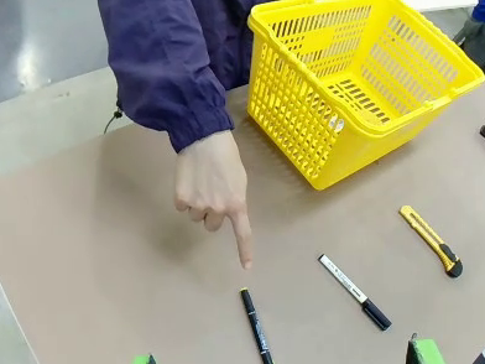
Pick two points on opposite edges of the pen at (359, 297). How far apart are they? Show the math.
Actual size ≈ 13.7 cm
Endpoints: (321, 254), (387, 327)
Apparent size = √((387 - 321)² + (327 - 254)²) = 98 px
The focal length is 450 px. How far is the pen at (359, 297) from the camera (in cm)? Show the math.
Depth = focal length × actual size / apparent size = 450 × 13.7 / 98 = 62.9 cm
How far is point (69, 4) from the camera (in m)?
2.133
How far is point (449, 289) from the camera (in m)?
0.660
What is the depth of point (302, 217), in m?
0.652
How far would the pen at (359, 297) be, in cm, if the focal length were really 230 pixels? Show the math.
Depth = focal length × actual size / apparent size = 230 × 13.7 / 98 = 32.2 cm
